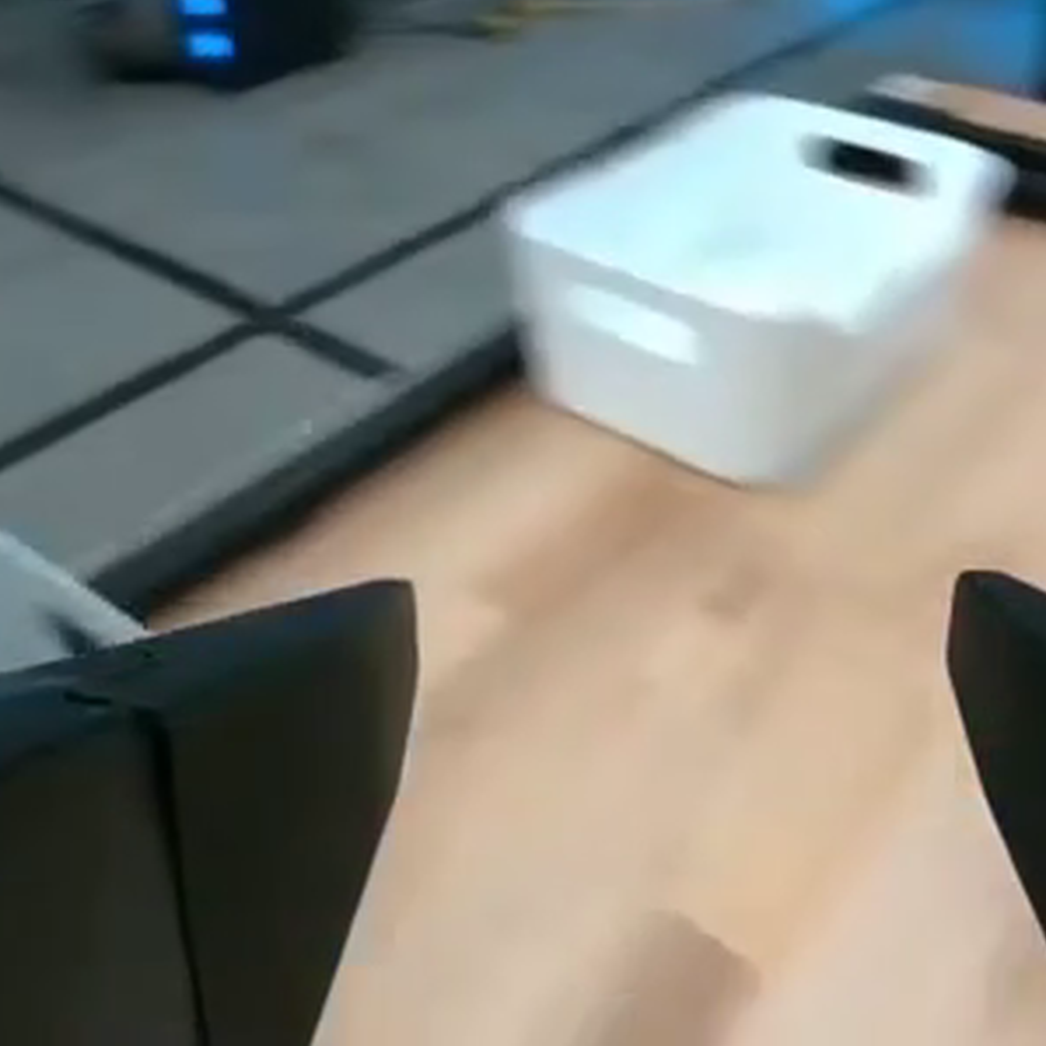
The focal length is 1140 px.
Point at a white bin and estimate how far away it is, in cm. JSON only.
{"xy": [739, 260], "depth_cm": 57.2}
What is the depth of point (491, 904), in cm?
29.7
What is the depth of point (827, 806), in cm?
32.1
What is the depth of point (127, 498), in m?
1.711
